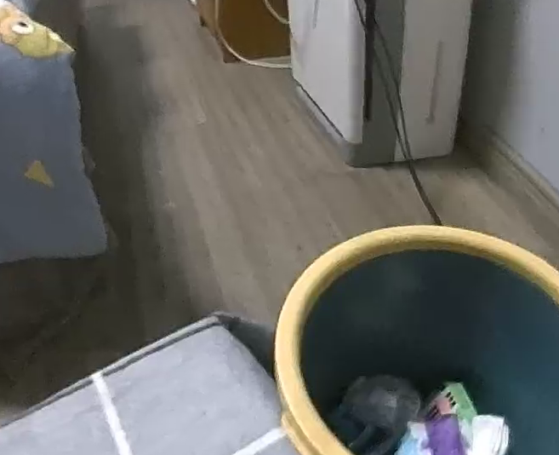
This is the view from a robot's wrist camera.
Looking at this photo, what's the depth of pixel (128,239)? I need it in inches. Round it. 34 inches
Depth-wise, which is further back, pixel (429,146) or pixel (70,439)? Pixel (429,146)
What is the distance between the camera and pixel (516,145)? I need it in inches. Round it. 36 inches
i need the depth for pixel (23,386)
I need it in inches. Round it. 25 inches
